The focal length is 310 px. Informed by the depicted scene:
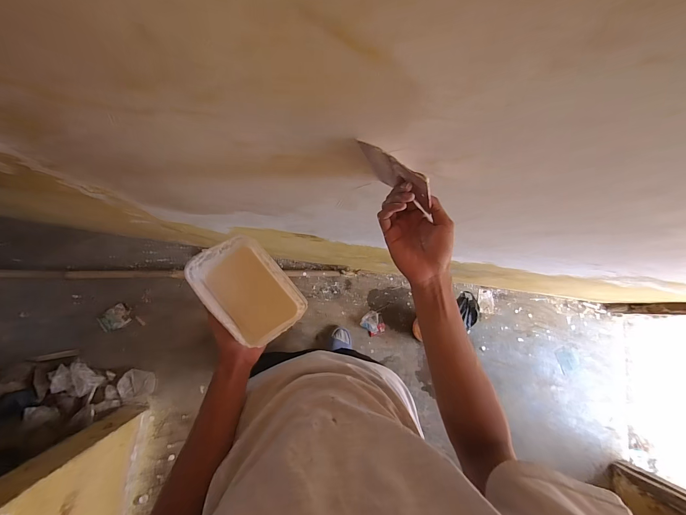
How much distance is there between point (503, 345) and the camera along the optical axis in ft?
5.085

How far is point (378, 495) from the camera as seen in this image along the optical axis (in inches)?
10.58

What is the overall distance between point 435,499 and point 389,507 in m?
0.041

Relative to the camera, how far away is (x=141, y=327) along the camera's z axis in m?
1.317

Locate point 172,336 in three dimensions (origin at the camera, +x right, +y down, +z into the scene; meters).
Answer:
(-0.756, 0.351, 1.350)

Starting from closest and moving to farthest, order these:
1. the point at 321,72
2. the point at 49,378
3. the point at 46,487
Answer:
1. the point at 321,72
2. the point at 46,487
3. the point at 49,378

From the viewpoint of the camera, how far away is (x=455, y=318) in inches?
16.20

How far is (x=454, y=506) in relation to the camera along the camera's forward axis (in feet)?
0.824

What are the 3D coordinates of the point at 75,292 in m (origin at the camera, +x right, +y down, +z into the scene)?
(-1.114, 0.147, 1.272)

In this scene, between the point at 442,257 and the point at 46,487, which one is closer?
the point at 442,257

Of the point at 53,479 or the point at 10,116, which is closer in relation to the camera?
the point at 10,116

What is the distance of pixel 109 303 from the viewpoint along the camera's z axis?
51.08 inches

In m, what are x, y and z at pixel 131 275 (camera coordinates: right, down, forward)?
(-0.911, 0.077, 1.318)

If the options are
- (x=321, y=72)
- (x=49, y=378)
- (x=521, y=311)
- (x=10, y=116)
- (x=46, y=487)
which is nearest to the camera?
(x=321, y=72)

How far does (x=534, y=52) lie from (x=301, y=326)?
1.307 meters

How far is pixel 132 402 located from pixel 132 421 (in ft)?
0.573

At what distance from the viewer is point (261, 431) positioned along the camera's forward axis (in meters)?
0.392

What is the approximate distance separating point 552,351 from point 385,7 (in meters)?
1.827

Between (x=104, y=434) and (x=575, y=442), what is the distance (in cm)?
202.8

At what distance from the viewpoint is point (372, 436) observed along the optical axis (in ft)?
1.183

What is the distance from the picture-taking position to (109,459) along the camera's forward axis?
1.022 m

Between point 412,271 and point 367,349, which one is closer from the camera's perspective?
point 412,271

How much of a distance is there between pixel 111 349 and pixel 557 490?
1.520 m
